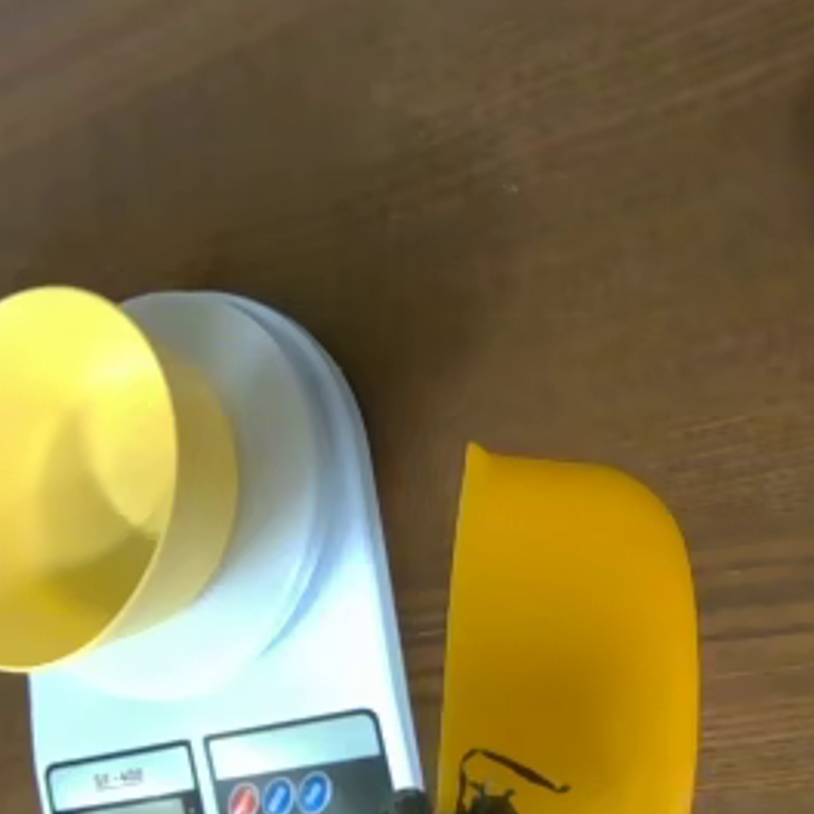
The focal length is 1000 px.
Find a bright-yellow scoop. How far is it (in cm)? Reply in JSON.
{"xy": [581, 679], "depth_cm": 11.2}
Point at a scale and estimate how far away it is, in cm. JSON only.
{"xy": [223, 803], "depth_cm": 33.9}
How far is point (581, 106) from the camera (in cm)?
34.4
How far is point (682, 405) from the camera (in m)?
0.314
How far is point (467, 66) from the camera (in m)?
0.365
